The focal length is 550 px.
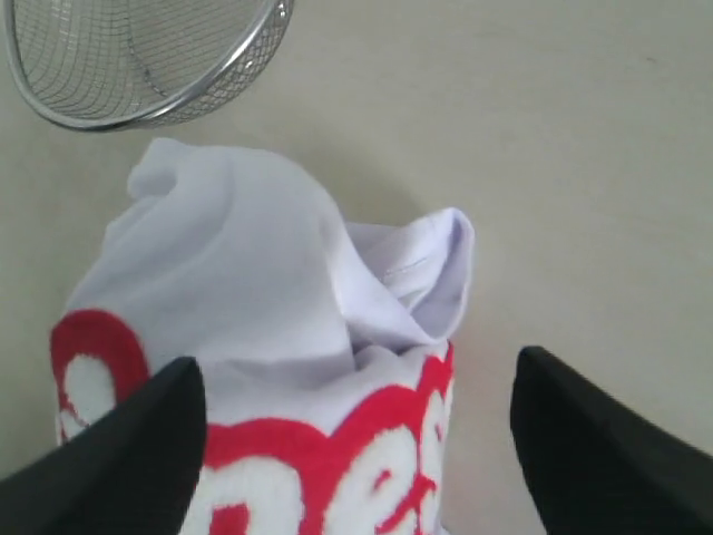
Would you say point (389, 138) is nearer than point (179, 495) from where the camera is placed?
No

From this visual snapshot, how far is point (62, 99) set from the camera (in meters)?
0.360

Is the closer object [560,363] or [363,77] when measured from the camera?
[560,363]

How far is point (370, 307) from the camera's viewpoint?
0.197 meters

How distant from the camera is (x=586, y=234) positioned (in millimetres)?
245

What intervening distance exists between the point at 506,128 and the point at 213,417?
201 millimetres

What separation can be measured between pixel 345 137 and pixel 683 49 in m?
0.168

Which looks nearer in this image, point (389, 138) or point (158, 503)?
point (158, 503)

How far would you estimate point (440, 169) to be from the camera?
28.1 cm

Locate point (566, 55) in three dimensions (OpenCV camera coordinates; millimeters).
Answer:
(105, -94, 276)

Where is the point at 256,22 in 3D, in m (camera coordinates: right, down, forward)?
(-0.048, -0.109, 0.270)

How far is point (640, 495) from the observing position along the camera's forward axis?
7.1 centimetres

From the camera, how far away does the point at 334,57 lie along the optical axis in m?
0.329

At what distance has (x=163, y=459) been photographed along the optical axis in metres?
0.097

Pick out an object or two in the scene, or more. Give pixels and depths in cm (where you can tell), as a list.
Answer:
- basket (144, 68): 38.0 cm
- shirt (234, 255)

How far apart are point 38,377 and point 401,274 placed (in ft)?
0.785

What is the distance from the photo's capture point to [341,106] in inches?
12.42

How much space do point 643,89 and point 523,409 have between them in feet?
0.673
